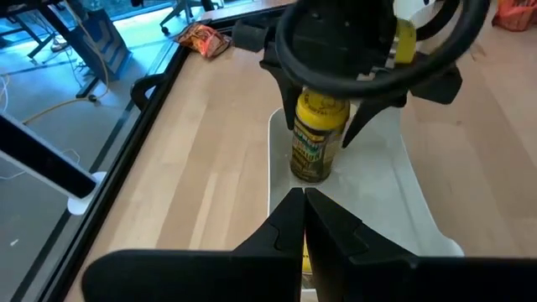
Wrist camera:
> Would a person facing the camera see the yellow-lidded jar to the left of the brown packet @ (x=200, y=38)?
Yes.
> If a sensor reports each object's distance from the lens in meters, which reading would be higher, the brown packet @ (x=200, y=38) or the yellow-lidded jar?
The brown packet.
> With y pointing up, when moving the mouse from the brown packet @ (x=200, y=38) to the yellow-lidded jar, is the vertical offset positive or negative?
Negative.
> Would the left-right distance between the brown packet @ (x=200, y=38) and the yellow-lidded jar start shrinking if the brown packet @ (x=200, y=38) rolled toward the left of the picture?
No.
